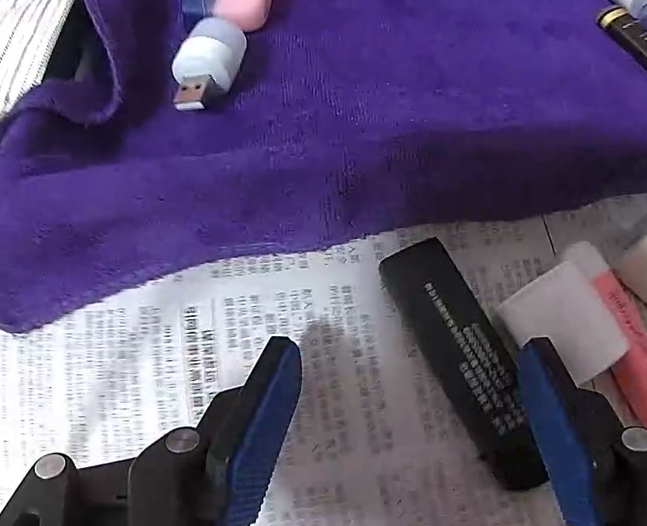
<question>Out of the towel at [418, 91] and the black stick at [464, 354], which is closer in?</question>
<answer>black stick</answer>
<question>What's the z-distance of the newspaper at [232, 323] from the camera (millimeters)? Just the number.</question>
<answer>142</answer>
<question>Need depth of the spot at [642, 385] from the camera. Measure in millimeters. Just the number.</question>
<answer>118</answer>
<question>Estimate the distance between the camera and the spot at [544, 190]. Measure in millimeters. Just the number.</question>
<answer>138</answer>
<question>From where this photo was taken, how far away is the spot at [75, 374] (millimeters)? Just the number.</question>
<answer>135</answer>
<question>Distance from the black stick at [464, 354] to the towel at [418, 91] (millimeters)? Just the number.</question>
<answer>100</answer>
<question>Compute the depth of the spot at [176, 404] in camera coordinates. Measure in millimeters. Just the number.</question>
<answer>132</answer>
